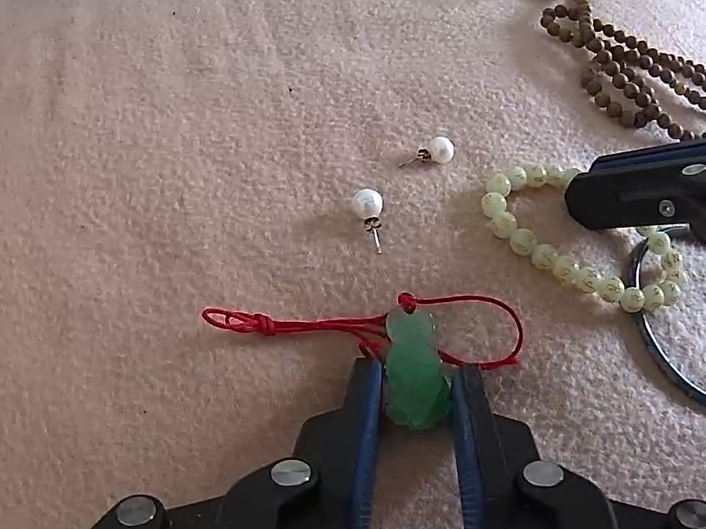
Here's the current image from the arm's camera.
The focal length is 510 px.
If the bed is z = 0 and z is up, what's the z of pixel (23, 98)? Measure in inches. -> Pixel (23, 98) is 0.0 inches above the bed.
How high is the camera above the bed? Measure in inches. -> The camera is 4.6 inches above the bed.
